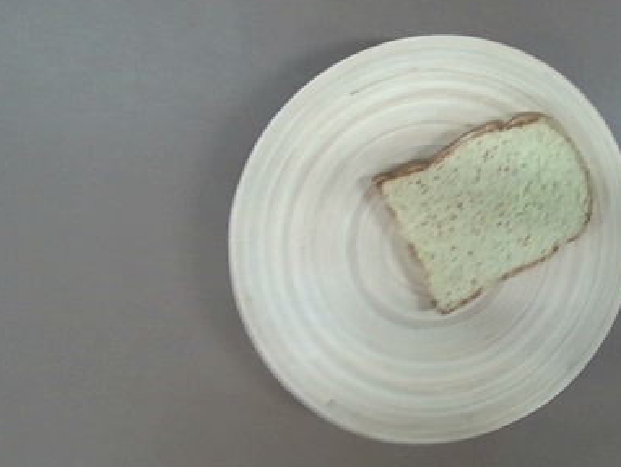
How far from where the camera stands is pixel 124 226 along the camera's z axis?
19.11 inches

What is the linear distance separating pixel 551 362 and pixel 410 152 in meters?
0.20

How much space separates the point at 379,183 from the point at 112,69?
0.656 ft

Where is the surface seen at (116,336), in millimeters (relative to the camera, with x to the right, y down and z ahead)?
(-148, 80, 500)

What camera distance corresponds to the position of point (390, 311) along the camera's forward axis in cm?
48.9

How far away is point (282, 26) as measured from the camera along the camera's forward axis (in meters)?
0.47

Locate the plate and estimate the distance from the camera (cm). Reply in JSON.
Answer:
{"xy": [303, 257], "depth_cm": 47.1}

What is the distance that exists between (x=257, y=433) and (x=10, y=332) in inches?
7.98

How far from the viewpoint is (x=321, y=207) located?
1.535 ft

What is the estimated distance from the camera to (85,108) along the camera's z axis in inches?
18.51

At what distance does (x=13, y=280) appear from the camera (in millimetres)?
489

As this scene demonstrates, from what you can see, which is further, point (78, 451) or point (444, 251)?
point (78, 451)

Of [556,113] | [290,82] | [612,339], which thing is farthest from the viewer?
[612,339]

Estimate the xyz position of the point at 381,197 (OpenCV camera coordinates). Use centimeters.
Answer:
(5.4, -2.6, 47.3)

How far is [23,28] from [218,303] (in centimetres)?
22.8

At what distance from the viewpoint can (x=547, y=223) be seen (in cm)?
45.0

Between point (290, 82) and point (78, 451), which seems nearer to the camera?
point (290, 82)

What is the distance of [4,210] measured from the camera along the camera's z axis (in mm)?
481
